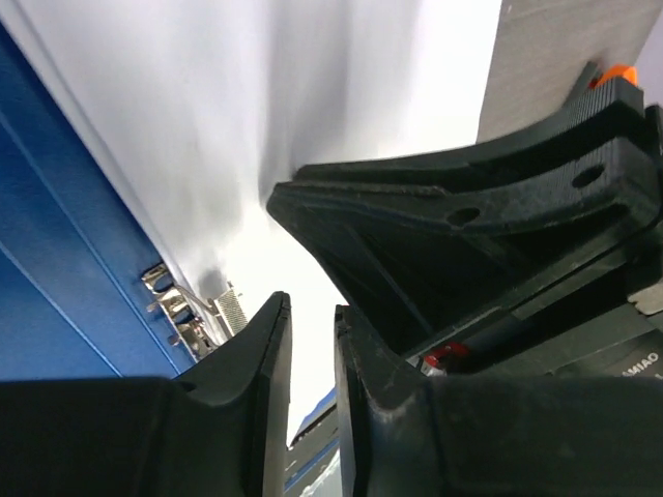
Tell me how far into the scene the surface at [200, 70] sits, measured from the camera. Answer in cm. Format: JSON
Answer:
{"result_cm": 13.4}
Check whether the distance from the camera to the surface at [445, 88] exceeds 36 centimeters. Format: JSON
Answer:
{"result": false}
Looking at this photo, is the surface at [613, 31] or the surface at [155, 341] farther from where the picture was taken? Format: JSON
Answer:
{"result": "surface at [613, 31]"}
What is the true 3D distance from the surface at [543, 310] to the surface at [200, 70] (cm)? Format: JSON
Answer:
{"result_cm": 12.4}
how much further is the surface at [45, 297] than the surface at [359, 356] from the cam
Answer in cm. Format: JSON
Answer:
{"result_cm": 4.3}
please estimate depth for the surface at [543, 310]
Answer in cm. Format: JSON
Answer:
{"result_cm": 13.0}
